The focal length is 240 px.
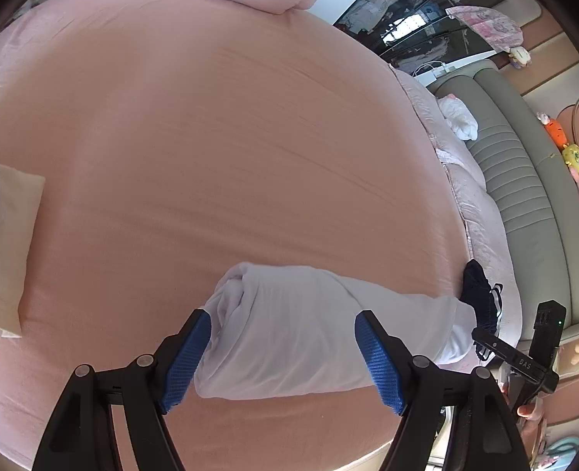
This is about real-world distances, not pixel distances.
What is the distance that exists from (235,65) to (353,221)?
0.254 m

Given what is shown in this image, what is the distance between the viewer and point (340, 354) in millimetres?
148

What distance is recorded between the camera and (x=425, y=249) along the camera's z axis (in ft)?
1.102

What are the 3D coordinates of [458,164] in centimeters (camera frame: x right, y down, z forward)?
(62.1, -27.1, 68.7)

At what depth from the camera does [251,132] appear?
22.1 cm

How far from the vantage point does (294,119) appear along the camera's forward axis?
266 millimetres

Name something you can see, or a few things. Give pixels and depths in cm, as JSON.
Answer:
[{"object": "pink bed", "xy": [247, 159], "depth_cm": 20.5}]

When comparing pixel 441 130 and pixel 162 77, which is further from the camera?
pixel 441 130

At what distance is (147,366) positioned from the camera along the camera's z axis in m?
0.059

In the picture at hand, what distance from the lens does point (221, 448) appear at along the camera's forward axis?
107mm

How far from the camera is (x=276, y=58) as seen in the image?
317 mm

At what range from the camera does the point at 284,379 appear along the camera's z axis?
127mm

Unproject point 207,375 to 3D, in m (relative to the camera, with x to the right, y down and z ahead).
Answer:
(-0.044, 0.075, 0.107)

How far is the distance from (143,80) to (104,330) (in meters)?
0.233

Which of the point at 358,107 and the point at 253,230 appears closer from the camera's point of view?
the point at 253,230

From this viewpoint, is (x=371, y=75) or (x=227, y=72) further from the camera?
(x=371, y=75)

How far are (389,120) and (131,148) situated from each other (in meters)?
0.519

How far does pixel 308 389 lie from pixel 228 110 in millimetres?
258
